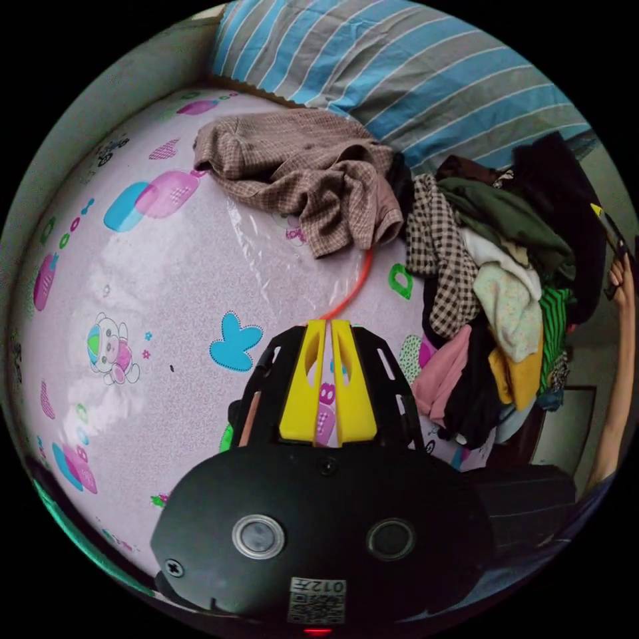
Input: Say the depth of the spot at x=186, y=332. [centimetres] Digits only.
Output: 26.3
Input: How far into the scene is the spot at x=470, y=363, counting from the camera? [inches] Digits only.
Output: 15.2
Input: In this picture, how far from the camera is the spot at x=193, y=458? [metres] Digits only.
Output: 0.238
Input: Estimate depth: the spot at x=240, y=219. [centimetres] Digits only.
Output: 30.8
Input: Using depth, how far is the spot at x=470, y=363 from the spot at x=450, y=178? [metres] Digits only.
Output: 0.493
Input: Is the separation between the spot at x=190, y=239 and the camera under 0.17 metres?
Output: no
